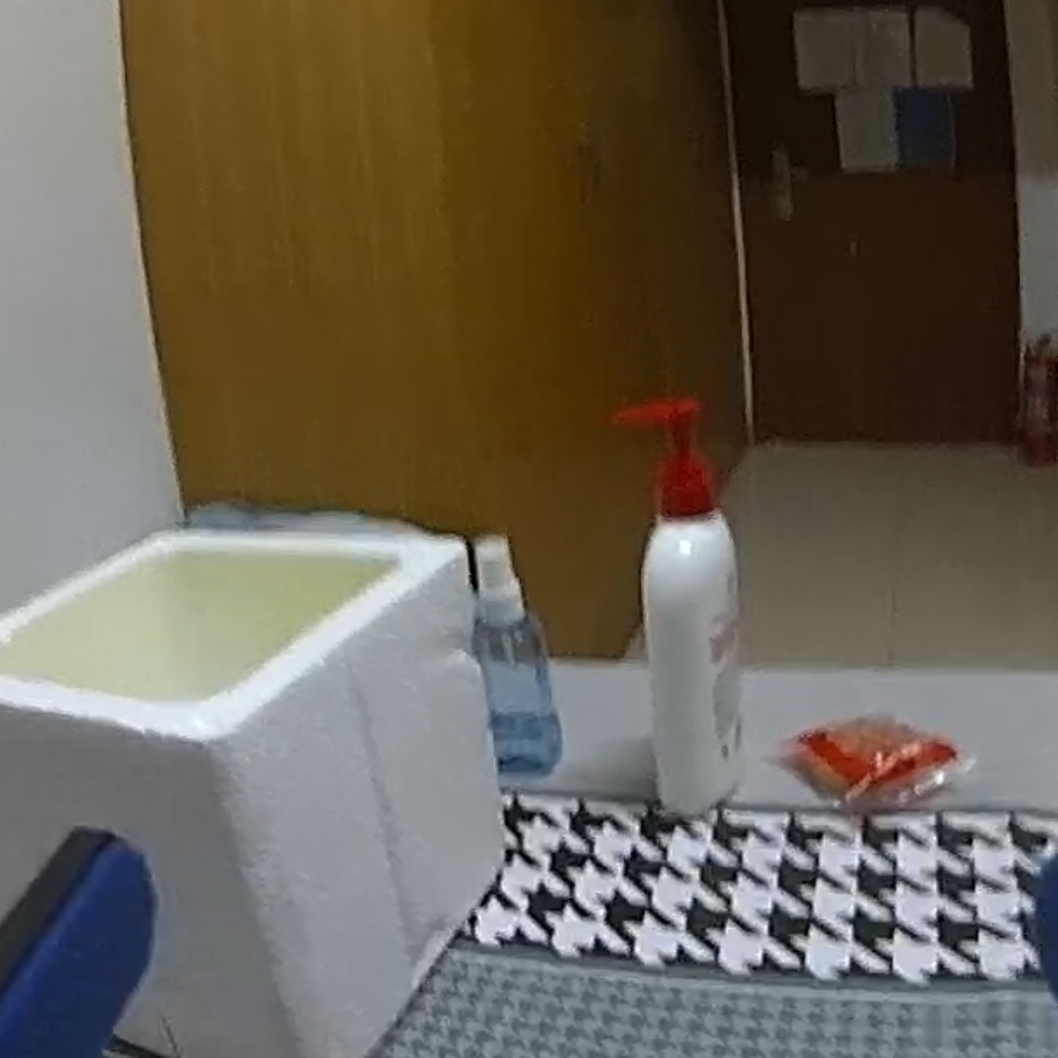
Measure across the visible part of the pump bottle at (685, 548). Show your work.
Actual span: about 20.2 cm
Edges: (672, 398), (708, 813)
Apparent span = sqrt((708 - 672)^2 + (813 - 398)^2) = 417 px
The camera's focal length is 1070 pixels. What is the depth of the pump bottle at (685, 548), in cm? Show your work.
Distance = focal length * actual span / apparent span = 1070 * 20.2 / 417 = 51.8 cm
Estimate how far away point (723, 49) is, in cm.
364.0
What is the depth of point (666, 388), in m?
2.836
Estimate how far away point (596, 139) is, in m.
2.213
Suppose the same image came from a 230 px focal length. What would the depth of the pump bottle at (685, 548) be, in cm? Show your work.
Distance = focal length * actual span / apparent span = 230 * 20.2 / 417 = 11.1 cm
